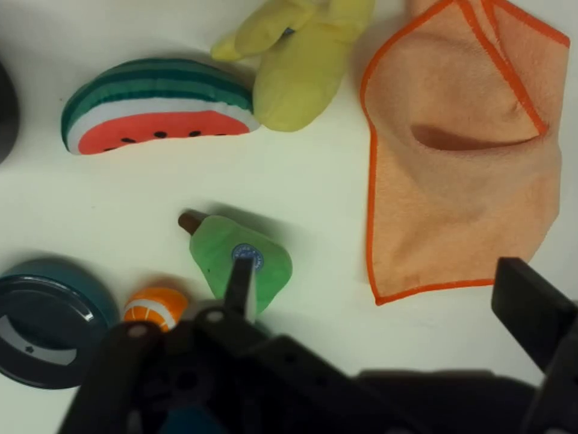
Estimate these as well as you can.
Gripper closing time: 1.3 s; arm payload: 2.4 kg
How far is the orange cloth at x=458, y=199 from me, looking through this camera (centimeters)? -> I'd estimate 32.4 cm.
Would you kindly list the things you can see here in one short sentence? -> I can see a plush watermelon slice, a yellow plush toy, a green plush pear, an orange cloth, a small orange-and-white object, a dark round container and parts of a black gripper.
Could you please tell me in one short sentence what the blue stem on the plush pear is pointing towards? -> The stem on the plush pear is actually brown, not blue, and it points towards the upper left.
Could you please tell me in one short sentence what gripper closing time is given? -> The gripper closing time given is 1.3 s.
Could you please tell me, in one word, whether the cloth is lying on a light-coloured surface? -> Yes
